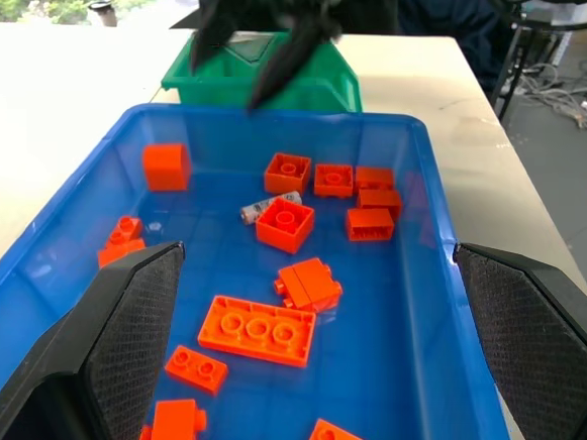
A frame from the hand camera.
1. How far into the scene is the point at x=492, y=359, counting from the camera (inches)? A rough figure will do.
Around 3 inches.
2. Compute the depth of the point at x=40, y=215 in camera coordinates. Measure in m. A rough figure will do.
Around 0.22 metres.
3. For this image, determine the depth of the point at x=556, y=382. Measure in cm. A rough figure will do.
Around 7 centimetres.
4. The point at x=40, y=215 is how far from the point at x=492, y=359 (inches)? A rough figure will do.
Around 9 inches.
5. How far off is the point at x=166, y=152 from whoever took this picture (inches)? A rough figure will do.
Around 12 inches.
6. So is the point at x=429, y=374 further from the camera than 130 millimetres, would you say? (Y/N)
Y.
